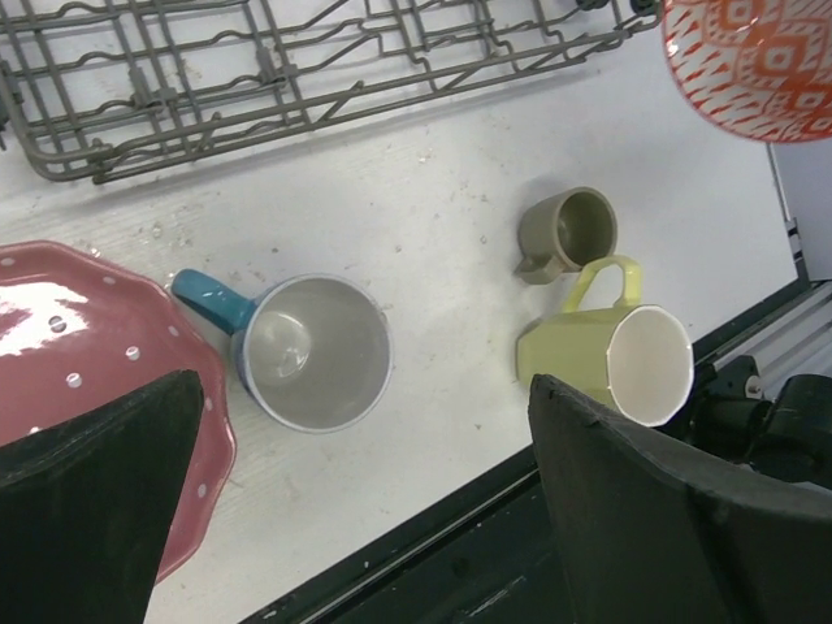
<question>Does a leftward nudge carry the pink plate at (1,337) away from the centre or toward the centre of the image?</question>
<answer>away from the centre</answer>
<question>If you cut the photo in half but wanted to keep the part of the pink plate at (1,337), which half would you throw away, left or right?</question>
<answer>right</answer>
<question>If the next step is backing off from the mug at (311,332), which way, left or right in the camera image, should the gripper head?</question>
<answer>right</answer>
